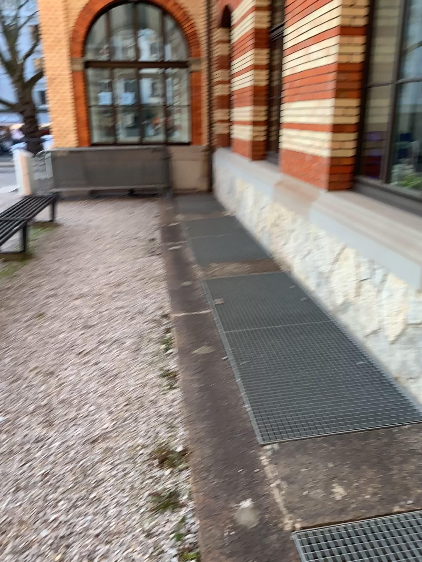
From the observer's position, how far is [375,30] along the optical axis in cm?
388

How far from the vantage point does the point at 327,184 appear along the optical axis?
4.41 metres

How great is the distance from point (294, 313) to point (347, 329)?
0.49 metres

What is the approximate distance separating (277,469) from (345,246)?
2.20 meters

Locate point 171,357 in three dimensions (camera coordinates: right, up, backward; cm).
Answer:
(-27, -59, -330)

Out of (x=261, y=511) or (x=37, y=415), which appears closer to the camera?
(x=261, y=511)

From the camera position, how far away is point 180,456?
2342 mm

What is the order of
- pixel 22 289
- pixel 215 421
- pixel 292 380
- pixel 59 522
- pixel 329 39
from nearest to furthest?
pixel 59 522, pixel 215 421, pixel 292 380, pixel 329 39, pixel 22 289

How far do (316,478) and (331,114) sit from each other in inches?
129

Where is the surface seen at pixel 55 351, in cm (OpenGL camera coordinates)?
(-114, -56, -342)

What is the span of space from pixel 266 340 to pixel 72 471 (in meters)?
1.68

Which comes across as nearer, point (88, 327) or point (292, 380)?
point (292, 380)

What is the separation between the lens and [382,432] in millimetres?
2404

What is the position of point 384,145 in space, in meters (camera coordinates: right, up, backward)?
(1.46, 1.09, -3.91)

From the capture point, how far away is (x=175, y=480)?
7.18 ft

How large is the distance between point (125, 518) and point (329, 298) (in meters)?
2.65

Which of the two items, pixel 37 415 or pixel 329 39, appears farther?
pixel 329 39

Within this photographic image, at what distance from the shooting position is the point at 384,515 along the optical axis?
6.32 feet

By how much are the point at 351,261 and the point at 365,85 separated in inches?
63.1

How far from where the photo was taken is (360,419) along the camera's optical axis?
8.28ft

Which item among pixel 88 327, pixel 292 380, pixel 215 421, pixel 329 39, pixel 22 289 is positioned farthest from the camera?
pixel 22 289

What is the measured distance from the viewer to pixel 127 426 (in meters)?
2.59

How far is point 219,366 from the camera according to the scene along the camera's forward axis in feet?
10.3
